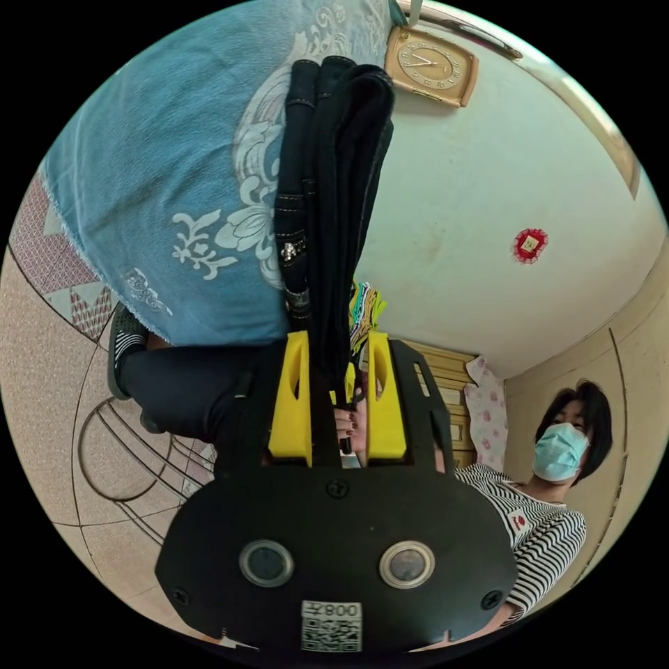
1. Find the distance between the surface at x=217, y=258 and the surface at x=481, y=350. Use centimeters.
309 cm
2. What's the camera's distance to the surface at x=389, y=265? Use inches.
61 in
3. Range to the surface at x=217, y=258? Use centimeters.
18 cm
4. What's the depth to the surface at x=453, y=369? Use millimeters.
2342 mm
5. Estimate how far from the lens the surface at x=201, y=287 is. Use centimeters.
22 cm
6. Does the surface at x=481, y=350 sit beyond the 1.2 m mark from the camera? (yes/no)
yes
